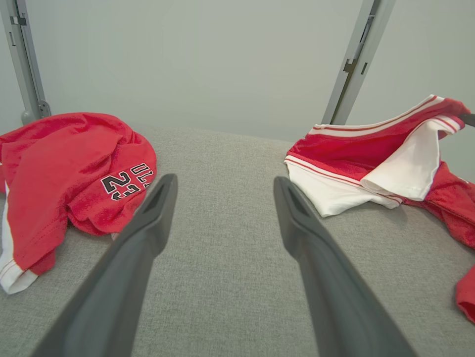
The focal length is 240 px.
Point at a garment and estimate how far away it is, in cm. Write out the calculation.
Position in the image: (71, 165)
Endpoints: (2, 218), (140, 135)
Apparent span = √((140 − 2)² + (218 − 135)²) = 161 px
True span ≈ 18.3 cm
Depth = focal length × true span ÷ apparent span = 240 × 18.3 ÷ 161 = 27.3 cm
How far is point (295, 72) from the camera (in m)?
0.732
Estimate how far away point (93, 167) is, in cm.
26.1
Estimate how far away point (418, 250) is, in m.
0.252
